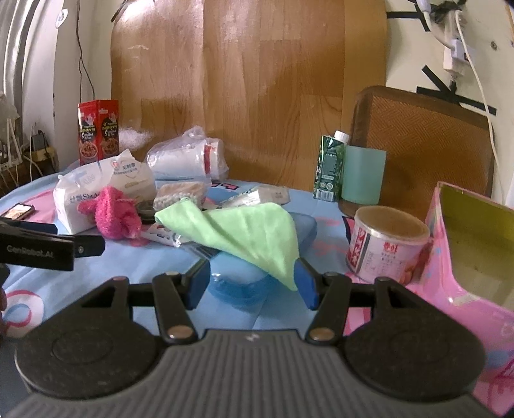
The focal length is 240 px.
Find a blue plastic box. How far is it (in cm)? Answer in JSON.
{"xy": [241, 279], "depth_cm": 16.0}
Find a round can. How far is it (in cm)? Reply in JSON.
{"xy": [385, 244], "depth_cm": 17.9}
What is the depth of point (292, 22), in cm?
37.1
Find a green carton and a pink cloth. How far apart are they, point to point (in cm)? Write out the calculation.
Green carton: at (331, 167), depth ≈ 40.0 cm
Pink cloth: at (112, 213), depth ≈ 22.6 cm
Gap in the image plane ≈ 29.9 cm
Depth gap = 40.0 - 22.6 = 17.4 cm
Total distance = √(gap in the image plane² + depth gap²) = √(29.9² + 17.4²) = 34.6 cm
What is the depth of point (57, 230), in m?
0.206
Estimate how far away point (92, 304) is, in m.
0.065
